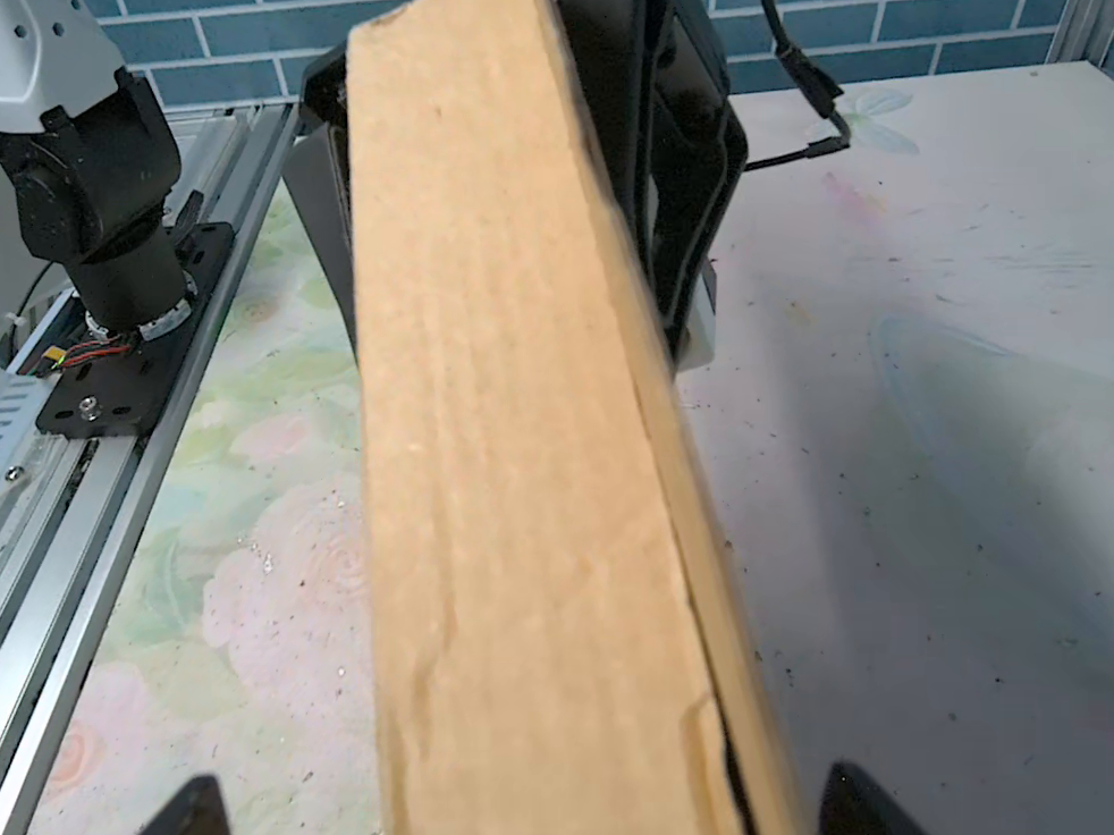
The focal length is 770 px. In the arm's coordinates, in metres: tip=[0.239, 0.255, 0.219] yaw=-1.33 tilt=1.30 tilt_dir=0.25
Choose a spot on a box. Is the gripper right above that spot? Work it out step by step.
Box: at (523, 424)
Going straight down, the gripper lands at: (503, 810)
Error right in the image ≈ 0.004 m
Error up in the image ≈ 0.026 m
Image right, in the arm's axes = (cos(yaw), sin(yaw)) = (cos(-1.33), sin(-1.33)) = (0.238, -0.971)
Image up, in the arm's axes = (-sin(yaw), cos(yaw)) = (0.971, 0.238)
Move = error right * image right + error up * image up = 0.004 * (0.238, -0.971) + 0.026 * (0.971, 0.238) = (0.026, 0.002) m
Target = tip + move = (0.239, 0.255) + (0.026, 0.002) = (0.265, 0.257) m
Length of the move = sqrt(0.026^2 + 0.002^2) = 0.026 m
Lined up (within 0.02 m)? 0.026 >= 0.02, so no
